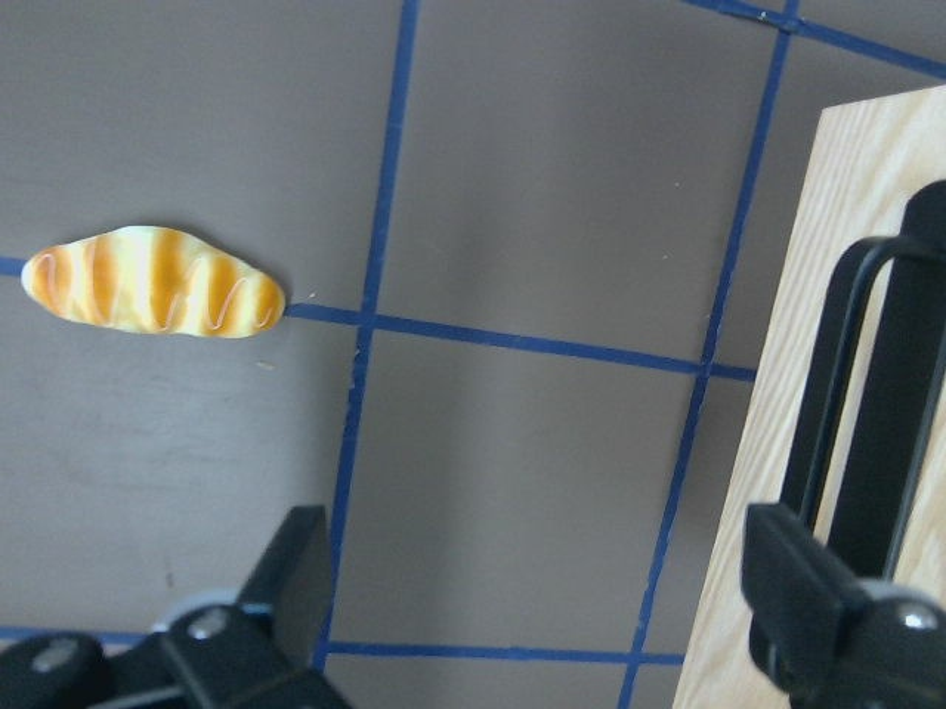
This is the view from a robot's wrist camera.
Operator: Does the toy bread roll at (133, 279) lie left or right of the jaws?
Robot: left
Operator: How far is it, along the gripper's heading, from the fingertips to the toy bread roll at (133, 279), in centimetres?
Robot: 21.7 cm
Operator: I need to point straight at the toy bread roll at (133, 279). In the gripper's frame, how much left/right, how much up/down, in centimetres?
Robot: 20.4 cm left, 3.3 cm up
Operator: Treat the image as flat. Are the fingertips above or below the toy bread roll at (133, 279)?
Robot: below
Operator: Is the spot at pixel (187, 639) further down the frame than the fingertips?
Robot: yes
